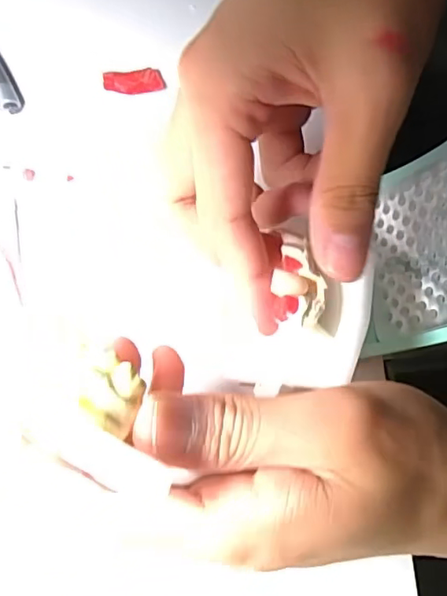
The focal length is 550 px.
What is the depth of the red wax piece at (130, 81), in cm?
27.5
